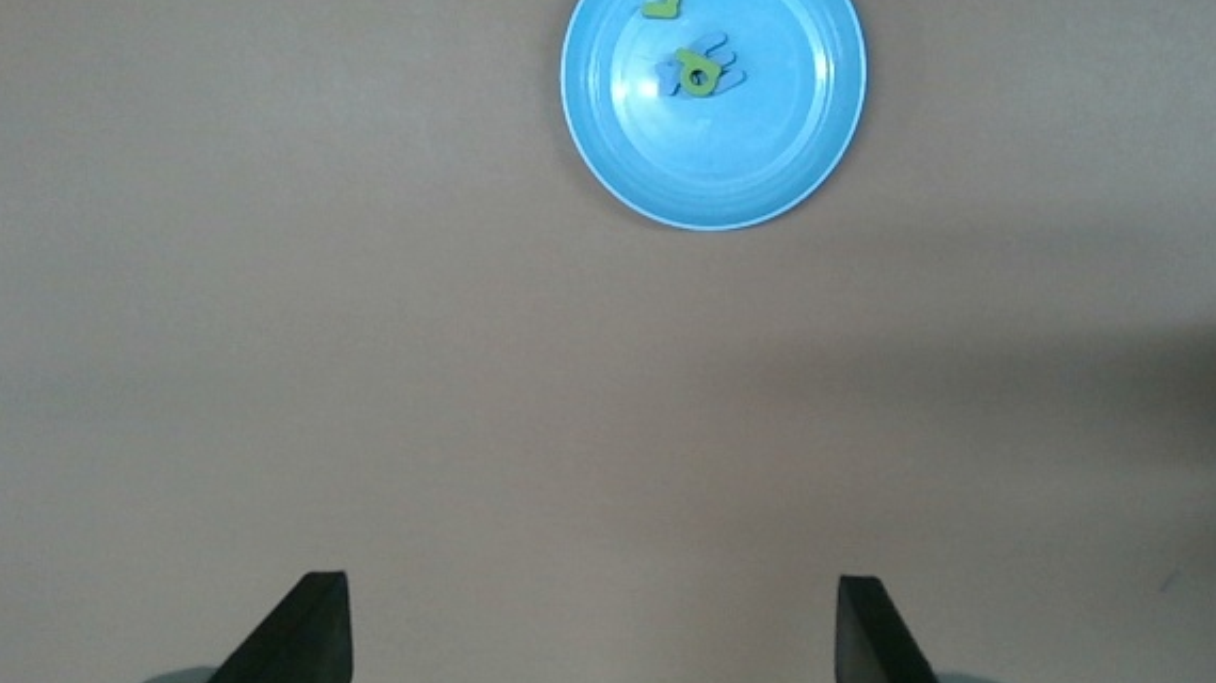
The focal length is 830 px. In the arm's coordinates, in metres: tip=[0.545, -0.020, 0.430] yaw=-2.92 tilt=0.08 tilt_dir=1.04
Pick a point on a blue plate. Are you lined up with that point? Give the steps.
Blue plate: pixel (713, 75)
Where the gripper would land: (666, 306)
Gap right in the image ≈ 0.034 m
Gap up in the image ≈ 0.157 m
Image right, in the arm's axes = (cos(yaw), sin(yaw)) = (cos(-2.92), sin(-2.92)) = (-0.976, -0.220)
Image up, in the arm's axes = (-sin(yaw), cos(yaw)) = (0.220, -0.976)
Move = gap right × image right + gap up × image up = 0.034 × (-0.976, -0.220) + 0.157 × (0.220, -0.976) = (0.001, -0.161) m
New position = tip + move = (0.545, -0.020) + (0.001, -0.161) = (0.546, -0.181) m
Length of the move = √(0.001² + (-0.161)²) = 0.161 m
Lined up (within 0.02 m)? 0.161 ≥ 0.02, so no
